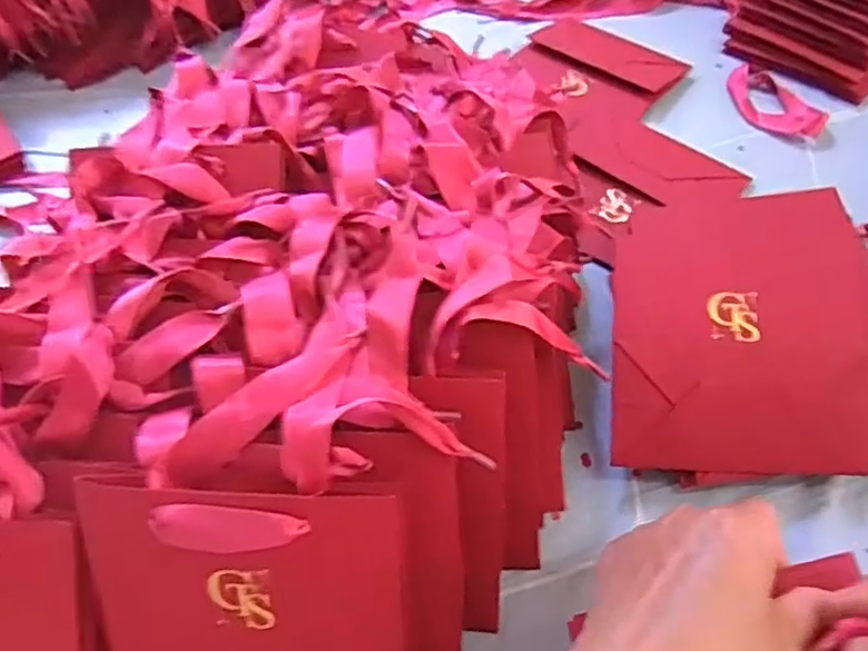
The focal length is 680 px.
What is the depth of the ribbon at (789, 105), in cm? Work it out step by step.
Endpoints: (729, 76), (818, 138)
True size ~ 9.1 cm
Size in the image = sqrt((818 - 729)**2 + (138 - 76)**2) = 108 px
Depth = focal length * true size / size in the image = 680 * 9.1 / 108 = 57.3 cm
